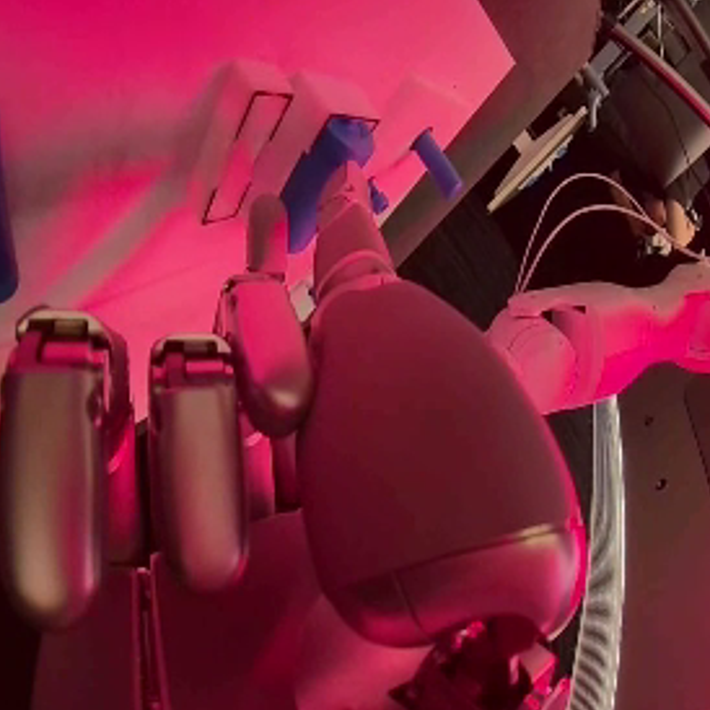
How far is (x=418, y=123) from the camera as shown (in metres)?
0.22

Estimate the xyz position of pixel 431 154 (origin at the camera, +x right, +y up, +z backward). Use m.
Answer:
(0.055, 0.111, -0.224)

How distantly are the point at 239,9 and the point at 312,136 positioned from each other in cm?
5.1

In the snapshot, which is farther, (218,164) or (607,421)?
(607,421)

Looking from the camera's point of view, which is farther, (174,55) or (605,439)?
(605,439)

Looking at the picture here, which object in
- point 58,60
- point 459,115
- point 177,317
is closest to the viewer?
point 58,60

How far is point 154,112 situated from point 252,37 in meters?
0.04

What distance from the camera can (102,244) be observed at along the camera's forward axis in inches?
4.18

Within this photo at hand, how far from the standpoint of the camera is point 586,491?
2.15 meters

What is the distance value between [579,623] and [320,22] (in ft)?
7.73

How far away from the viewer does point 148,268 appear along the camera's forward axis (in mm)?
139

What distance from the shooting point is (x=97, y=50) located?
5.5 cm

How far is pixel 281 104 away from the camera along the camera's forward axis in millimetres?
104

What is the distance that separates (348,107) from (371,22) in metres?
0.03

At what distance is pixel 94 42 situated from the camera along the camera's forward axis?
0.05 metres

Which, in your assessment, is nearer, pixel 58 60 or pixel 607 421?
pixel 58 60

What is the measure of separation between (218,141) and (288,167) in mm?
34

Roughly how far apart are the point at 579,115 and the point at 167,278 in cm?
163.1

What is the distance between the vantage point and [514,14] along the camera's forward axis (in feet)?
0.61

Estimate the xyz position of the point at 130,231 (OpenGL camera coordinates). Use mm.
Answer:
(-86, 37, -113)

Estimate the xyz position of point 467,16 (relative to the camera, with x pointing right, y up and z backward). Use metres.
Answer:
(0.067, 0.148, -0.152)

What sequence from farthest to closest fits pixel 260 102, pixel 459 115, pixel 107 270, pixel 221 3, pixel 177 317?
pixel 459 115 → pixel 177 317 → pixel 107 270 → pixel 260 102 → pixel 221 3

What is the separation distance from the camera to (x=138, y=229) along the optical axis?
0.12 metres
